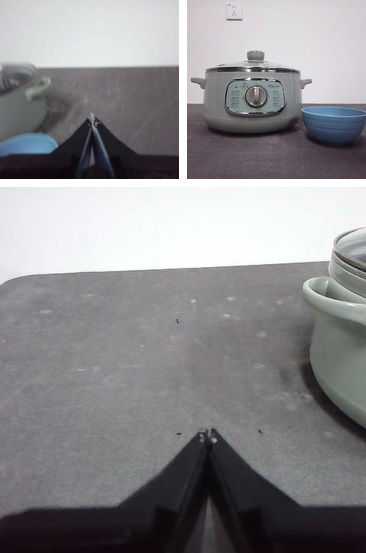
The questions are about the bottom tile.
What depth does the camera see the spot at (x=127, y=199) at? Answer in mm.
It's roughly 690 mm from the lens.
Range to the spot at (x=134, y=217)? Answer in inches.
27.9 in, roughly.
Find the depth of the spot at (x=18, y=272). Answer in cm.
The depth is 76.1 cm.
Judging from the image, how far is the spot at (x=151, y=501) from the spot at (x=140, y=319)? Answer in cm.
The distance is about 46.5 cm.
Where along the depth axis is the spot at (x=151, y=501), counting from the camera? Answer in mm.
81 mm from the camera.
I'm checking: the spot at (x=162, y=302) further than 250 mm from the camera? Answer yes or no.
yes
